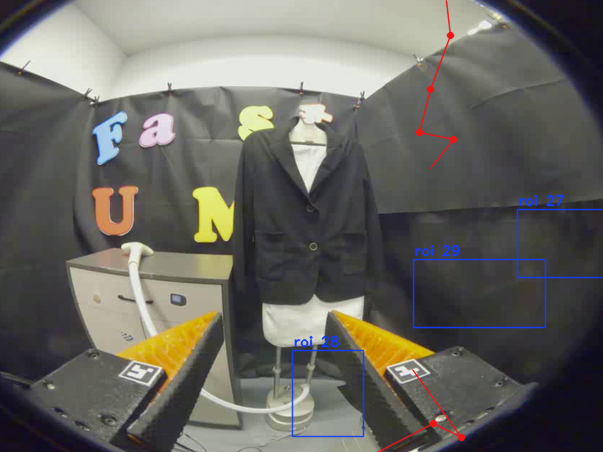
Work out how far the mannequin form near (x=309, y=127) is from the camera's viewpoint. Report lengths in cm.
around 73.4 cm
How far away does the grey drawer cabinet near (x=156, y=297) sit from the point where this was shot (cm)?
around 48.5 cm
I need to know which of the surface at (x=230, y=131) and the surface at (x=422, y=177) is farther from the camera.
the surface at (x=230, y=131)
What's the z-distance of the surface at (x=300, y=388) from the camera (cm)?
around 82.4 cm
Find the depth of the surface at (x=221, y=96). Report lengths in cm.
around 101.7 cm
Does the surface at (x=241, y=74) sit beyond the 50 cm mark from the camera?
yep
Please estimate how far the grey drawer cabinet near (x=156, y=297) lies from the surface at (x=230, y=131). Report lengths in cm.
around 96.1 cm
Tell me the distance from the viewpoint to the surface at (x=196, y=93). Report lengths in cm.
around 97.4 cm
